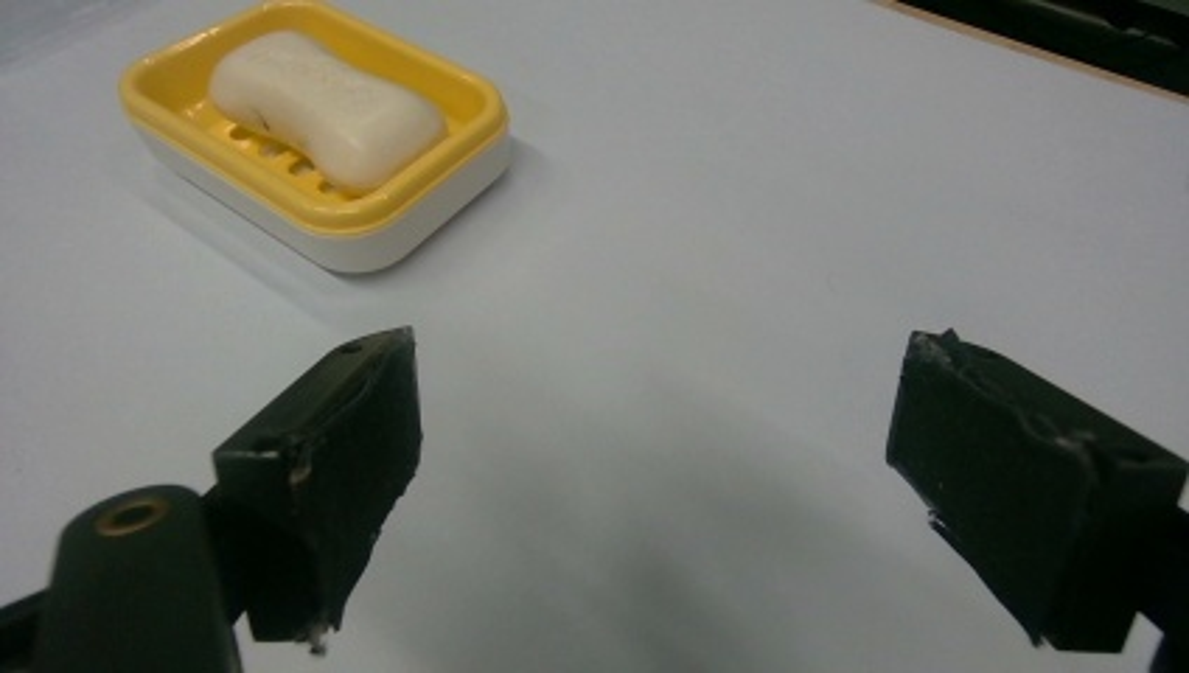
> I'm about to grab the white soap. How wide is it? I need it in mm. Answer in JSON.
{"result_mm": 38}
> The yellow soap dish — depth? I need it in mm. Answer in JSON.
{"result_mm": 196}
